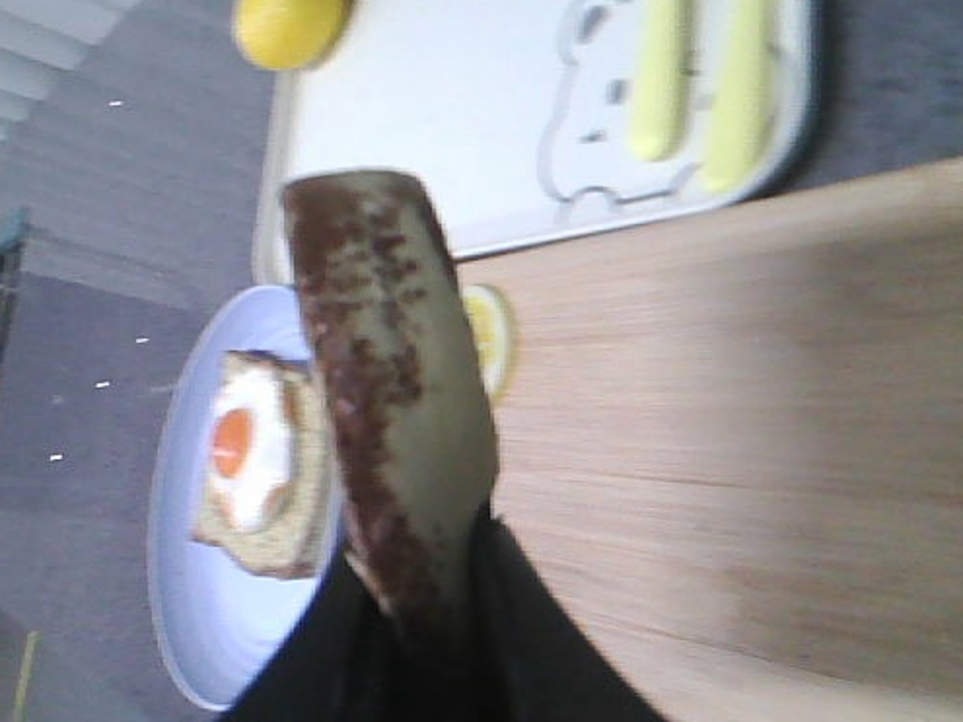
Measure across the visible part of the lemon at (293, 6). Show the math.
True size ≈ 6.8 cm
Opposite edges: (236, 6), (347, 6)
Size in pixels = 347 - 236 = 111 px
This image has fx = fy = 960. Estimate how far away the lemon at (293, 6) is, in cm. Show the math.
Distance from the camera = focal length · true size / size in pixels = 960 · 6.8 / 111 = 58.8 cm
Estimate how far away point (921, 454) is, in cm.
23.7
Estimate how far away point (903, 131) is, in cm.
27.6
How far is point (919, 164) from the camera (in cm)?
27.0
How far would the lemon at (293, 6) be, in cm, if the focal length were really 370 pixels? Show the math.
Distance from the camera = focal length · true size / size in pixels = 370 · 6.8 / 111 = 22.7 cm
